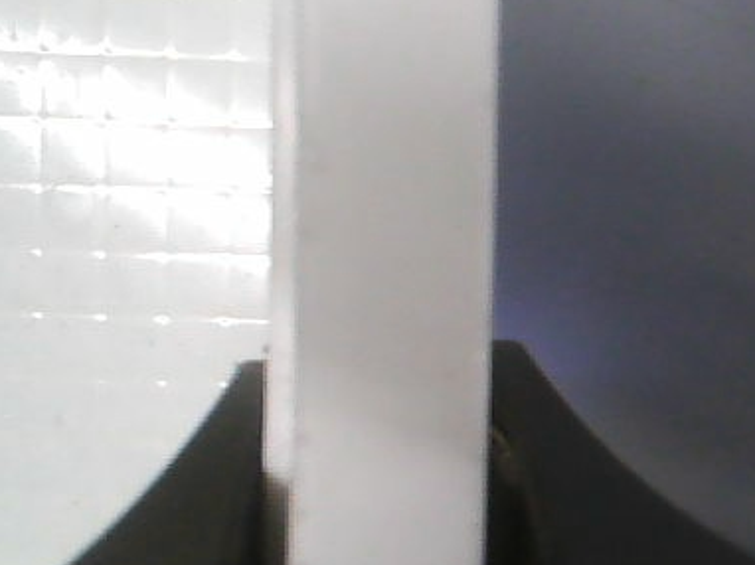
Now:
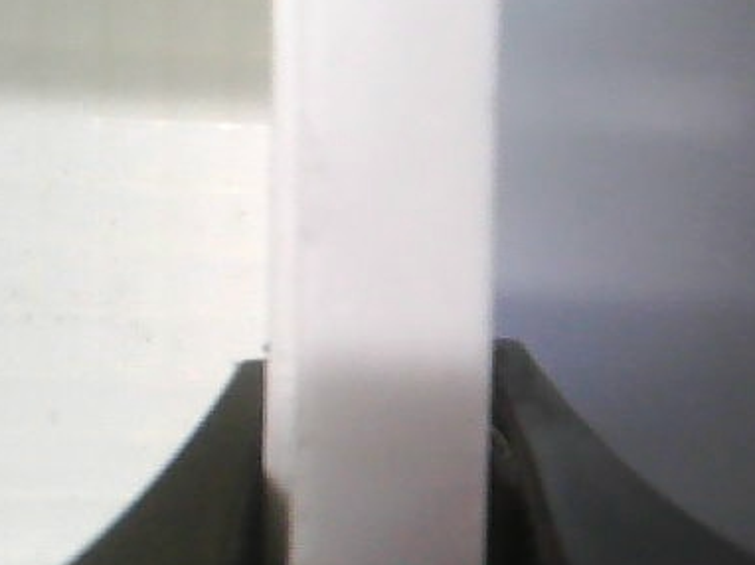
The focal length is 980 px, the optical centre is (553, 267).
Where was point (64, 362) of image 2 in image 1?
[68, 372]
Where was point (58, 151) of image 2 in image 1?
[63, 161]
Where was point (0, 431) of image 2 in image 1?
[5, 441]
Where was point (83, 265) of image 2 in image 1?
[88, 275]
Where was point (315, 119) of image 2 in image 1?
moved
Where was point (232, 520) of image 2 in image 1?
on the gripper
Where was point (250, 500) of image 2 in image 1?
on the gripper
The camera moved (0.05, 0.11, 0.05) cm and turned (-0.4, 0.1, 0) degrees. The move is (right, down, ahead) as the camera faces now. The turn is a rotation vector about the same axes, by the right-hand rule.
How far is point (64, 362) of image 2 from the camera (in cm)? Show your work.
In image 1: (68, 372)
Lens distortion: small
Corrected for the turn = (68, 372) rotated by (0.4, -0.1, 0) degrees = (66, 365)
Disparity in y = 365 - 362 = 3 px, too small to triangulate
Depth by eye ≈ 28.4 cm
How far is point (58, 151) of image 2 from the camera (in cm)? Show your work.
In image 1: (63, 161)
Lens distortion: small
Corrected for the turn = (63, 161) rotated by (0.4, -0.1, 0) degrees = (60, 154)
Disparity in y = 154 - 151 = 3 px, too small to triangulate
Depth by eye ≈ 28.4 cm
